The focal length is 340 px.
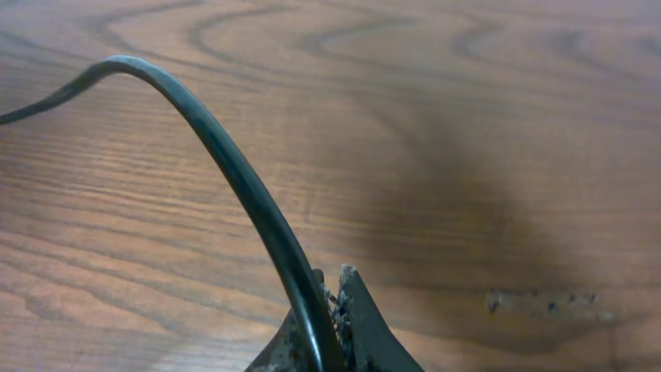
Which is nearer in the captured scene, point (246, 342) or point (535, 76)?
point (246, 342)

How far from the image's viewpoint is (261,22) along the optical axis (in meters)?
0.309

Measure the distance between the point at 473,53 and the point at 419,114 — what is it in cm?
8.3

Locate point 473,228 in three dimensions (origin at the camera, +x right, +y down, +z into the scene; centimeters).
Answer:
(10.5, 3.2, 23.9)

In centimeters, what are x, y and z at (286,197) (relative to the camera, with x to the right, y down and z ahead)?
(-3.0, 1.0, 24.8)

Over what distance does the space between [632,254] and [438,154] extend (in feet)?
0.489

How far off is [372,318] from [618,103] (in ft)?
1.073

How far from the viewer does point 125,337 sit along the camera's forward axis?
8.48 inches

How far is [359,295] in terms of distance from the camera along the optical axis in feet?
0.252

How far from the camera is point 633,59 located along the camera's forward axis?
292mm

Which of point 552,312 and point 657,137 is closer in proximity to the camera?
point 552,312

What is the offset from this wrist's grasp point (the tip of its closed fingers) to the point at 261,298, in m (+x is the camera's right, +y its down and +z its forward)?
(-0.044, 0.041, 0.129)

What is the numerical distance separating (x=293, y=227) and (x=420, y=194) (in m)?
0.097

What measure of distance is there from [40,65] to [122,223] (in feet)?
0.578

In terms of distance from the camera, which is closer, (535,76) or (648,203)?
(648,203)

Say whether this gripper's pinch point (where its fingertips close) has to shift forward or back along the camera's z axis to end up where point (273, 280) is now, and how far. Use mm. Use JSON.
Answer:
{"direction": "forward", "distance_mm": 133}

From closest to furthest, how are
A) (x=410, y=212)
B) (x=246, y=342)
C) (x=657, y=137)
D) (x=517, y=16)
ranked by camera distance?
(x=246, y=342), (x=410, y=212), (x=657, y=137), (x=517, y=16)

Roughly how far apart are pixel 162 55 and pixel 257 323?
24.2 cm

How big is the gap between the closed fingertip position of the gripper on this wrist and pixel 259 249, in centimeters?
14.9

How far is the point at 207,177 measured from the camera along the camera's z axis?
0.835 feet

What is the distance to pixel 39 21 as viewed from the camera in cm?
31.1

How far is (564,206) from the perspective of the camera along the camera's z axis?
0.804 ft

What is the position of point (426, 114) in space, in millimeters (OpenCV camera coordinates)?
(80, -57, 273)

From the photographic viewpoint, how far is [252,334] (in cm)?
21.6

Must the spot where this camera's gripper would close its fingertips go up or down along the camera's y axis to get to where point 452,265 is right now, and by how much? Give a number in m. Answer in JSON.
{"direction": "down", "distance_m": 0.021}

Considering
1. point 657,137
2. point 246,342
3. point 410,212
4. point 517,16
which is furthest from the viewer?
point 517,16

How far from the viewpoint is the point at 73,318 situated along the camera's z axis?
21.9cm
